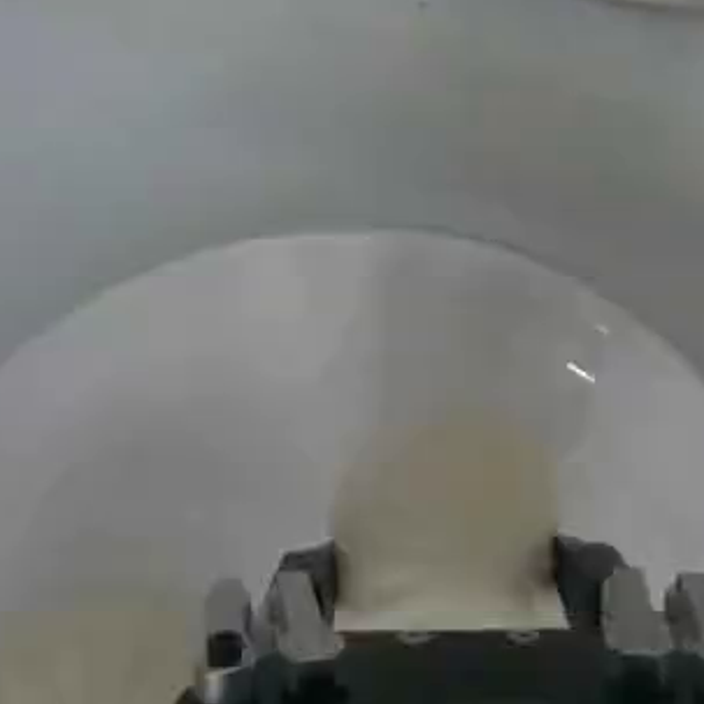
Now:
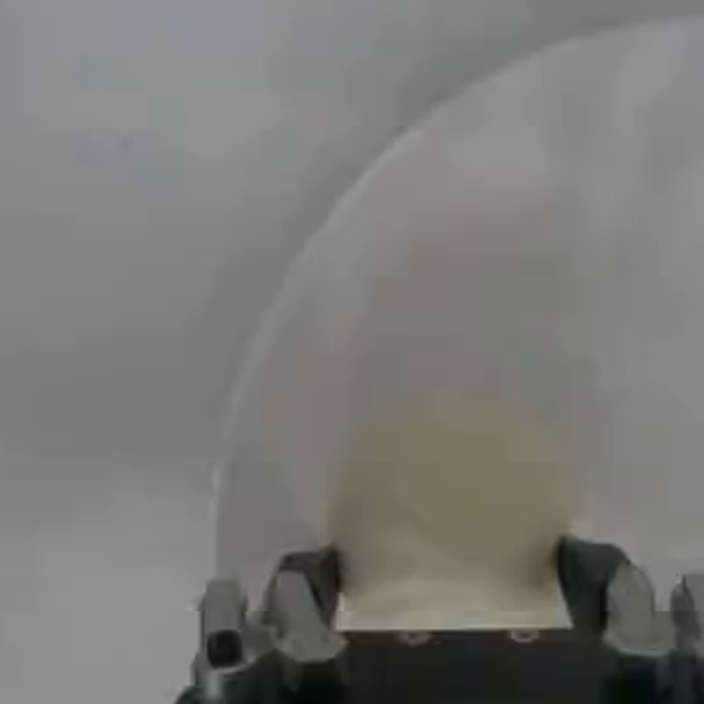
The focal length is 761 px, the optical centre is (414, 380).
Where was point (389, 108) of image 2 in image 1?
[50, 296]
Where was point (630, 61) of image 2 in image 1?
[273, 271]
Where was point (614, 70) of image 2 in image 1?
[257, 280]
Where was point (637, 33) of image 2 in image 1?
[277, 246]
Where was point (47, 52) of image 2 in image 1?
out of view
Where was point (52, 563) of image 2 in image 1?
out of view
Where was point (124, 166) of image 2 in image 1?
out of view
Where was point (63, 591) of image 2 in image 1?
out of view
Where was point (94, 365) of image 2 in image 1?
out of view
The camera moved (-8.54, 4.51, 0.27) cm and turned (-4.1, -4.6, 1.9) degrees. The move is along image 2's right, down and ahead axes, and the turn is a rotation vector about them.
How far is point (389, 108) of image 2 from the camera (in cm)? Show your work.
Match in image 1: (50, 296)
Lens distortion: small
Without the rotation = (50, 296) rotated by (4.1, 4.6, -1.9) degrees = (116, 255)
Shift in x = 116 - 389 = -273 px
Pixels from centre = 116 - 414 = -298 px
Depth = (focal length * move right - pixels from centre * move ahead) / shift = (761 * (-8.54) - (-298) * 0.27) / (-273) = (-6498.94 - (-80.46)) / (-273) = -6418.48 / (-273) = 23.5 cm
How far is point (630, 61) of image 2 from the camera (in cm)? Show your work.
Match in image 1: (273, 271)
Lens distortion: small
Without the rotation = (273, 271) rotated by (4.1, 4.6, -1.9) degrees = (330, 220)
Shift in x = 330 - 630 = -300 px
Pixels from centre = 330 - 414 = -84 px
Depth = (focal length * move right - pixels from centre * move ahead) / shift = (761 * (-8.54) - (-84) * 0.27) / (-300) = (-6498.94 - (-22.68)) / (-300) = -6476.26 / (-300) = 21.6 cm
